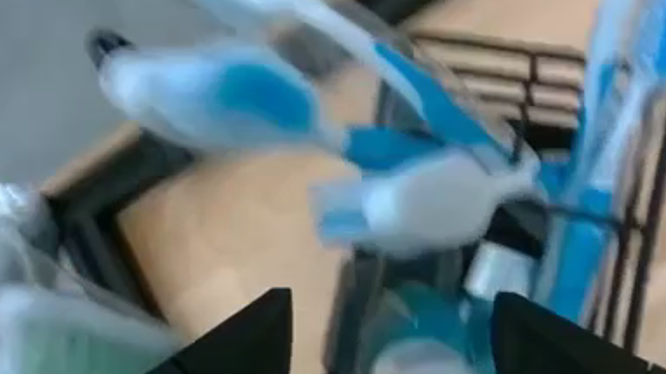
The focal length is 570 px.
- The toothbrush @ 571,268 — left of the gripper or not?
- No
- Tell me how much farther the gripper must advance to line up with the toothbrush @ 571,268. (Unit: centimeters) A rough figure will do. Don't use digits.
- Four centimetres
